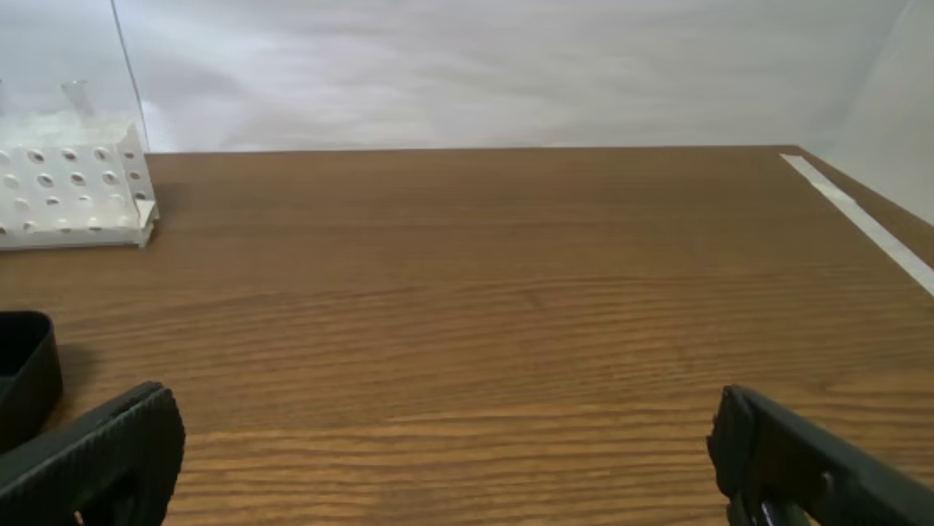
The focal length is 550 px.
**Question:** If the gripper moves 0.6 meters in the direction it points, is it still short of the rack located at x=24, y=193, or not? Yes or no?
**Answer:** No

**Question:** Would lining up on the rack located at x=24, y=193 mean heading right? Yes or no?
**Answer:** No

